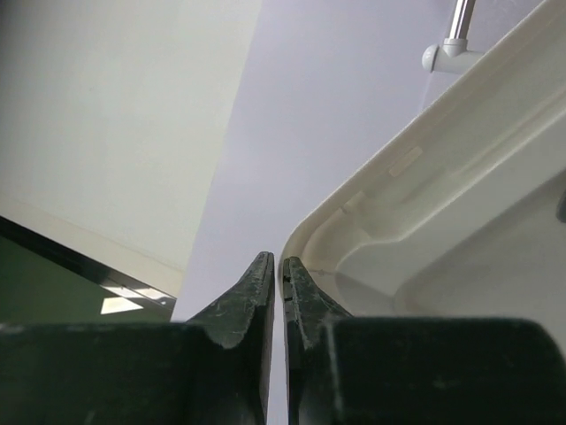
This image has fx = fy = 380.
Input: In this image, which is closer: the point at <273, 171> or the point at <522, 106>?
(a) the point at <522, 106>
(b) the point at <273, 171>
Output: (a)
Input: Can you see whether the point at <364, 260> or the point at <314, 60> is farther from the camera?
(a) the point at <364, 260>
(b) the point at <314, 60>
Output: (b)
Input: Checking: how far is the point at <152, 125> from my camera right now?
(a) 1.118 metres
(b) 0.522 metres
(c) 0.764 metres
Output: (a)
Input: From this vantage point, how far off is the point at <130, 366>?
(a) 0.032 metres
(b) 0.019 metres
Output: (a)
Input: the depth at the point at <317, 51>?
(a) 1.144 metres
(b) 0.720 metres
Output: (b)
